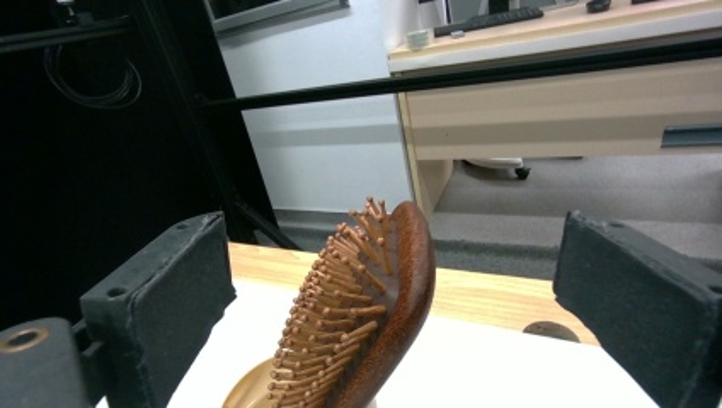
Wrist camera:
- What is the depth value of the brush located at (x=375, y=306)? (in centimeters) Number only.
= 13.0
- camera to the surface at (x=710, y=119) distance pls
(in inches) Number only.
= 39.9
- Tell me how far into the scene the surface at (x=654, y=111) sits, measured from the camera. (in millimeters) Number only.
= 1059
